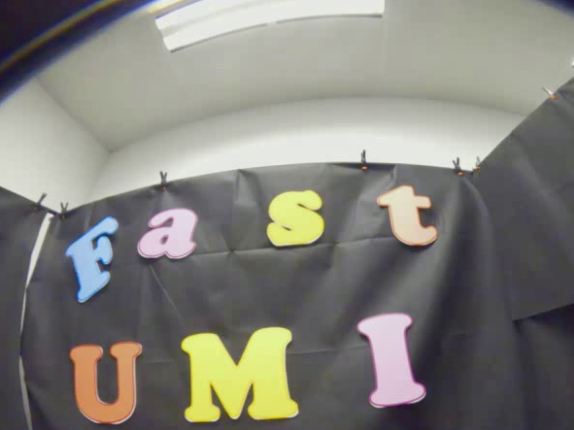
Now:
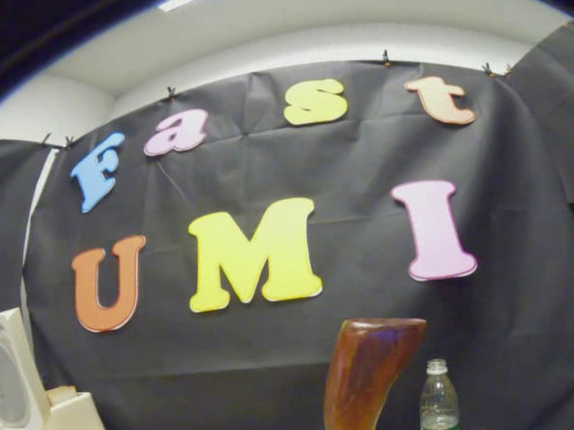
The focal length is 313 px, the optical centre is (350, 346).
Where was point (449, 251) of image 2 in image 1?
[403, 383]
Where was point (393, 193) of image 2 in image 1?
[359, 327]
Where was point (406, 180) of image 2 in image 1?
[370, 312]
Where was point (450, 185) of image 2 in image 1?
[407, 318]
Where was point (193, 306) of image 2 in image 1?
[188, 416]
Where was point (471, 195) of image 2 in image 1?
[427, 324]
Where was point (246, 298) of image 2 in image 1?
[234, 415]
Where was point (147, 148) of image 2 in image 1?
[140, 248]
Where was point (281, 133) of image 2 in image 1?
[264, 253]
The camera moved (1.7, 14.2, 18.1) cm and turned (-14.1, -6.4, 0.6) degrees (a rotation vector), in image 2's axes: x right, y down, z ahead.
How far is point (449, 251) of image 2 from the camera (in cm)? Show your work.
Match in image 1: (403, 383)
Lens distortion: too large to triangulate
Depth by eye ~ 68.8 cm
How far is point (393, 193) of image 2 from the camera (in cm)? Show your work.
Match in image 1: (359, 327)
Lens distortion: too large to triangulate
Depth by eye ~ 69.3 cm
